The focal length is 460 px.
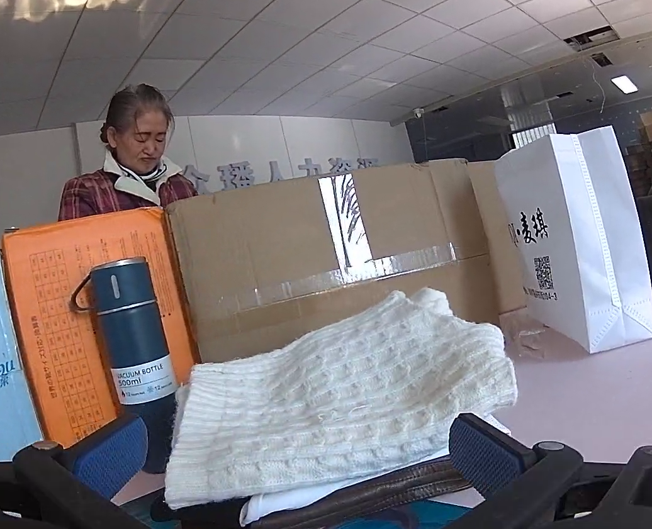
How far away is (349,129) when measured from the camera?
576.8cm

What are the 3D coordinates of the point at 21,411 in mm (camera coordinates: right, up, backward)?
(-319, -149, -399)

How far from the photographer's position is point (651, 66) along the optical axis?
4.35 metres

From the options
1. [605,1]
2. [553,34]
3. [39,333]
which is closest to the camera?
[39,333]

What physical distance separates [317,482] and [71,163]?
4.30 meters

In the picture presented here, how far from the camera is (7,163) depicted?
3.37m

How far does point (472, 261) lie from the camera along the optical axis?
63.2cm

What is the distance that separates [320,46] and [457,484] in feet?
12.77

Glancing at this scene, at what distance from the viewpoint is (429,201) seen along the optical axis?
622mm

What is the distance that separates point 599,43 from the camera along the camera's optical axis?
3.98m

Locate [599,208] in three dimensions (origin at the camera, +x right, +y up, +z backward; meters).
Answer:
(0.329, 0.073, -0.495)

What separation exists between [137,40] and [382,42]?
205.6cm

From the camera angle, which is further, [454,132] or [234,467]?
[454,132]

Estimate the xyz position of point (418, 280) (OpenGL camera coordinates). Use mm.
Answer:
(121, -20, -604)

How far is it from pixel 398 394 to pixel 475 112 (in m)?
6.15

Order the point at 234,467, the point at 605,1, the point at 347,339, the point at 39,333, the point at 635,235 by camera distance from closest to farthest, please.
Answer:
1. the point at 234,467
2. the point at 347,339
3. the point at 39,333
4. the point at 635,235
5. the point at 605,1

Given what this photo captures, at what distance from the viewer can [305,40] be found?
137.11 inches

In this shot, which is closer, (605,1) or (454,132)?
(605,1)

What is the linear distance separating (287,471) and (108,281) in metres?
0.27

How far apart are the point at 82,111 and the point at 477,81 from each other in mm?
4233

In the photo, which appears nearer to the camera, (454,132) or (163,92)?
(163,92)

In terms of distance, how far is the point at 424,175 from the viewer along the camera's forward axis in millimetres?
625

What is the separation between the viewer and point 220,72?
369.8cm
